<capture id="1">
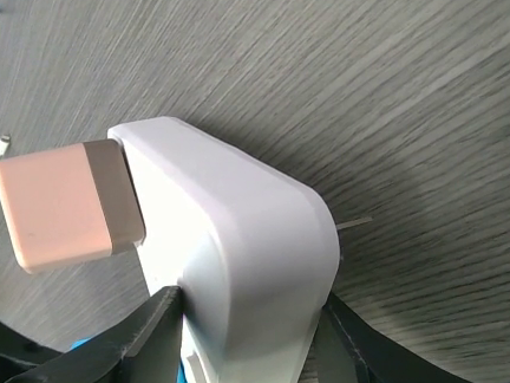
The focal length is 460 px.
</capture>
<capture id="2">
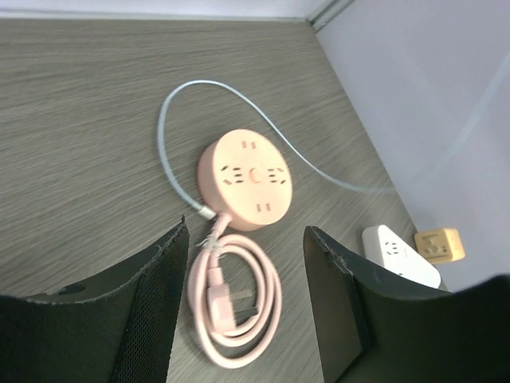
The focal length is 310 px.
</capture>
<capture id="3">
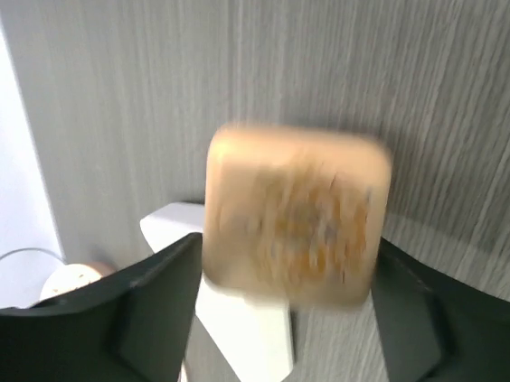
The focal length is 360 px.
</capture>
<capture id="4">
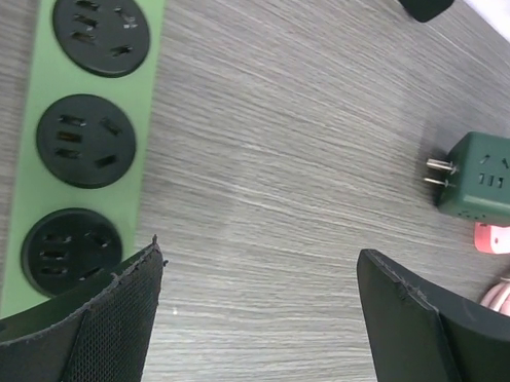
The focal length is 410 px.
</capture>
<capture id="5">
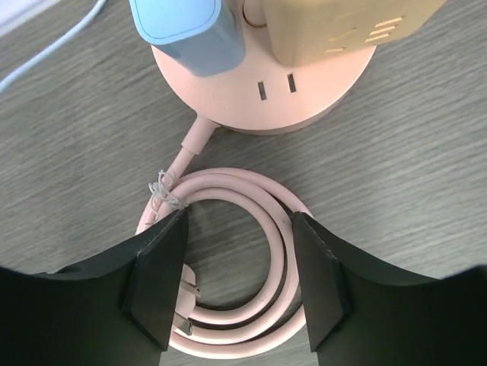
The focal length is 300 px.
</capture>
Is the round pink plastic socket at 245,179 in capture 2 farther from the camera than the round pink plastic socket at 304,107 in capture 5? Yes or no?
Yes.
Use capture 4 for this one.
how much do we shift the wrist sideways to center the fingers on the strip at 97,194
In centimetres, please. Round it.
Left by 7 cm.
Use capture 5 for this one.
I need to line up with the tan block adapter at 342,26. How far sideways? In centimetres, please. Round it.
Right by 3 cm.
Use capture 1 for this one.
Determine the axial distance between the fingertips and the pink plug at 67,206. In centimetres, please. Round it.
3 cm.
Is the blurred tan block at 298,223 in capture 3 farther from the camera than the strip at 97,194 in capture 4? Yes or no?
No.
